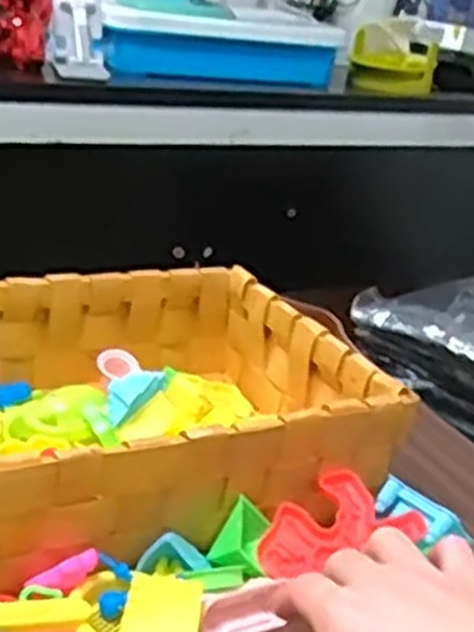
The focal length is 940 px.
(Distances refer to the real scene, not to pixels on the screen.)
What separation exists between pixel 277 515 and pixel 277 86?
37.89 inches

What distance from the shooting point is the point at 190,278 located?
2.441ft

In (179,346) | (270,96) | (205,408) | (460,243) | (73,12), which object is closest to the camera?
(205,408)

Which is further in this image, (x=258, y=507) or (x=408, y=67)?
(x=408, y=67)

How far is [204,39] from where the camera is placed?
135.2cm

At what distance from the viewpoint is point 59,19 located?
1.266 m

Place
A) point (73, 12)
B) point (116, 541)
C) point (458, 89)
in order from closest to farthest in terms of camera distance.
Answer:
point (116, 541)
point (73, 12)
point (458, 89)

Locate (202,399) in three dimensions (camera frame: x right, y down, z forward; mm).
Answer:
(-25, 60, 678)

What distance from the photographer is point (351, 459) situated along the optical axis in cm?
58.0

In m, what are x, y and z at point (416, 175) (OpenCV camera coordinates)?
(0.346, -0.271, 1.843)

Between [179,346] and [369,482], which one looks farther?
[179,346]

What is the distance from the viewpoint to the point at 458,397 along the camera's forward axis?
1.141 meters

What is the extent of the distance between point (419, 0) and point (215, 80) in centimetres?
56.2

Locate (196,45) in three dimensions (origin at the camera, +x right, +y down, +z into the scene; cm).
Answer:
(-5.8, -38.1, 134.9)

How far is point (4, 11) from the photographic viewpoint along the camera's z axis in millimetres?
1209

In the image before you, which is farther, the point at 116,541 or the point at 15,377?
the point at 15,377

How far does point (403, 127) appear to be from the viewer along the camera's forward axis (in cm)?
145.9

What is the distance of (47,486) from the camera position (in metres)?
0.470

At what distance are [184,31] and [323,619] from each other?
3.533ft

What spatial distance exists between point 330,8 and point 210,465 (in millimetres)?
1342

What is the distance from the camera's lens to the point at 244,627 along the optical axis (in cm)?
50.5

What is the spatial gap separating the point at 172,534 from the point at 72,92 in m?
0.825

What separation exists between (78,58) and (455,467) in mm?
795
